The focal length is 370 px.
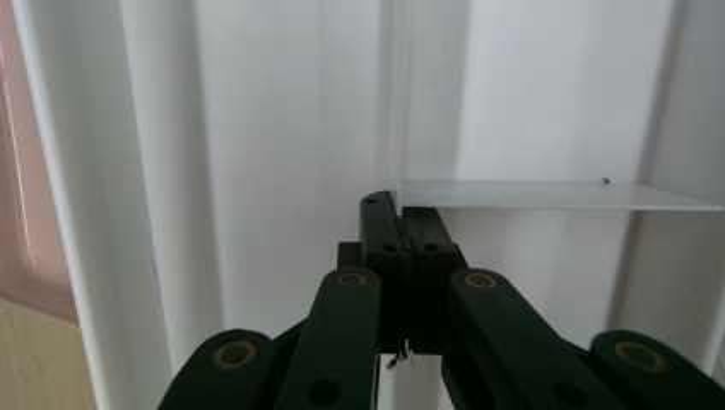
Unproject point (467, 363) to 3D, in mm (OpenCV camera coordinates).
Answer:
(19, 29, 68)

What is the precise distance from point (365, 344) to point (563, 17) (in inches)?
5.43

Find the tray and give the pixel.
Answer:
(529, 195)

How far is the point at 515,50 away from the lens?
137 mm

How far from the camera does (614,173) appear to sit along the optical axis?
15.1 cm

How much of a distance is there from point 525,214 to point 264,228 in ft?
0.385

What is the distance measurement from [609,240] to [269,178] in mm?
152

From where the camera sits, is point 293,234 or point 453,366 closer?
point 453,366

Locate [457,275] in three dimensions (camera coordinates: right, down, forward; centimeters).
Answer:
(1.9, 1.4, 7.4)

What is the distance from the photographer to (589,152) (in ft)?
0.491

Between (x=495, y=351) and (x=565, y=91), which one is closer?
(x=495, y=351)

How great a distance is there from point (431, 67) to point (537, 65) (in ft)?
0.129

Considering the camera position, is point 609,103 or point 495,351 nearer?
point 495,351

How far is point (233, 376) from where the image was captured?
5.2cm

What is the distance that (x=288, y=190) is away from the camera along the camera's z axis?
166 mm

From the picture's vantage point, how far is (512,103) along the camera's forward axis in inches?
5.64

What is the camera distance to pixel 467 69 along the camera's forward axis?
0.458ft

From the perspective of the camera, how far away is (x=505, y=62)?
13.8cm
